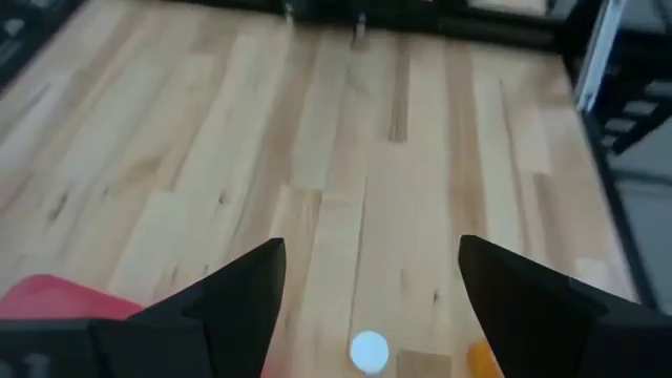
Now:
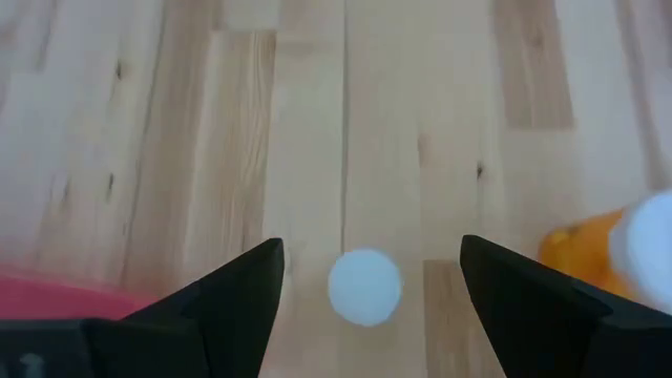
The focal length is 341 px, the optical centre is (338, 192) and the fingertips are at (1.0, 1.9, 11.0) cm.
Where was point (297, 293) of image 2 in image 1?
[318, 359]
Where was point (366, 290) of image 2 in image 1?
[373, 353]
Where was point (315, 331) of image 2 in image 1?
out of view
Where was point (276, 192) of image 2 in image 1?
[312, 291]
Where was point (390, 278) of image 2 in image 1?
[384, 348]
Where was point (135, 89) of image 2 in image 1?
[230, 214]
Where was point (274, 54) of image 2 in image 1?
[319, 207]
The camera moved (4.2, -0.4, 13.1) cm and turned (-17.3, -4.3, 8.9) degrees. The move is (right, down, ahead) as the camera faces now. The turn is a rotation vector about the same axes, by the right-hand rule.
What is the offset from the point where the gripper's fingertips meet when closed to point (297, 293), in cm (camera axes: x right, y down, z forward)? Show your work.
In image 1: (318, 359)
Lens distortion: small
Corrected for the turn = (318, 359) rotated by (17.3, 4.3, -8.9) degrees = (361, 244)
Shift in x = 361 − 297 = 64 px
Pixels from centre = 361 − 338 = 23 px
Depth = (focal length × move right − pixels from centre × move ahead) ÷ shift = (341 × 4.2 − 23 × 13.1) ÷ 64 = (1432.2 − 301.3) ÷ 64 = 1130.9 ÷ 64 = 17.7 cm
Right of the camera = (x − centre x) × depth ÷ focal length = (297 − 338) × 17.7 ÷ 341 = -2.1 cm
Down from the camera = (y − centre y) × depth ÷ focal length = (293 − 192) × 17.7 ÷ 341 = 5.2 cm
Offset = (right, down, depth) − fingertips = (-2.1, 5.2, 17.7) − (1.0, 1.9, 11.0) = (-3.1, 3.3, 6.7) cm
Between the fingers? no
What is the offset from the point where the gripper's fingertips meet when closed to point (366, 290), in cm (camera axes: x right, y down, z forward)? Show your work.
In image 1: (373, 353)
Lens distortion: small
Corrected for the turn = (373, 353) rotated by (17.3, 4.3, -8.9) degrees = (410, 233)
Shift in y = 233 − 290 = -57 px
Pixels from centre = 233 − 192 = 41 px
Depth = (focal length × move down − pixels from centre × move ahead) ÷ shift = (341 × (-0.4) − 41 × 13.1) ÷ (-57) = (-136.4 − 537.1) ÷ (-57) = -673.5 ÷ (-57) = 11.8 cm
Right of the camera = (x − centre x) × depth ÷ focal length = (366 − 338) × 11.8 ÷ 341 = 1.0 cm
Down from the camera = (y − centre y) × depth ÷ focal length = (290 − 192) × 11.8 ÷ 341 = 3.4 cm
Offset = (right, down, depth) − fingertips = (1.0, 3.4, 11.8) − (1.0, 1.9, 11.0) = (0.0, 1.5, 0.8) cm
Between the fingers? maybe
